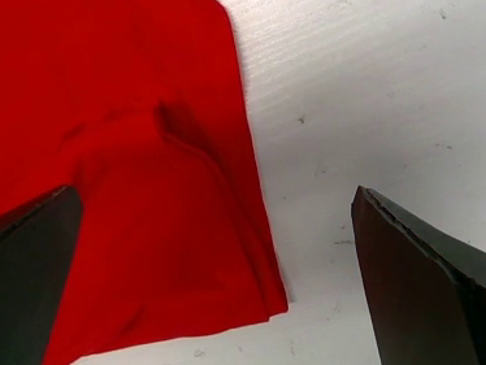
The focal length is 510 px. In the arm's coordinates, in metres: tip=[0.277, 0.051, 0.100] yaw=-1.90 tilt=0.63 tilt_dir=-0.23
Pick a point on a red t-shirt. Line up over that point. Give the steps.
Red t-shirt: pixel (21, 46)
Going straight down, the gripper lands at: (238, 130)
Offset right in the picture ≈ -0.100 m
Offset up in the picture ≈ 0.038 m
Picture right, in the arm's axes = (cos(yaw), sin(yaw)) = (cos(-1.90), sin(-1.90)) = (-0.323, -0.946)
Picture up, in the arm's axes = (-sin(yaw), cos(yaw)) = (0.946, -0.323)
Move = offset right * picture right + offset up * picture up = -0.100 * (-0.323, -0.946) + 0.038 * (0.946, -0.323) = (0.068, 0.082) m
Target = tip + move = (0.277, 0.051) + (0.068, 0.082) = (0.345, 0.133) m
Length of the move = sqrt(0.068^2 + 0.082^2) = 0.107 m
Lined up before the move (within 0.02 m)? 0.107 >= 0.02, so no
